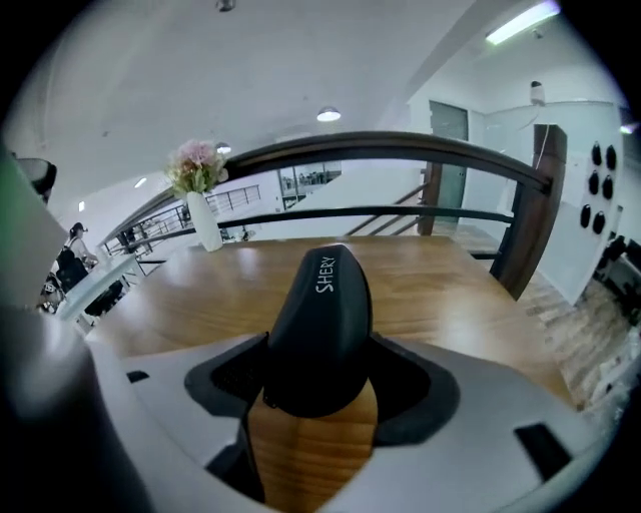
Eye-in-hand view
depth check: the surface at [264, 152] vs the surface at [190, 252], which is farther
the surface at [190, 252]

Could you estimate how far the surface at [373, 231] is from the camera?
~189.0 centimetres

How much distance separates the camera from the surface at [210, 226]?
~43.2 centimetres

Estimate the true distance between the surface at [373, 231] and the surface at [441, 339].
~188.8 centimetres

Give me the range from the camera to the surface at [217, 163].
~34.5 centimetres

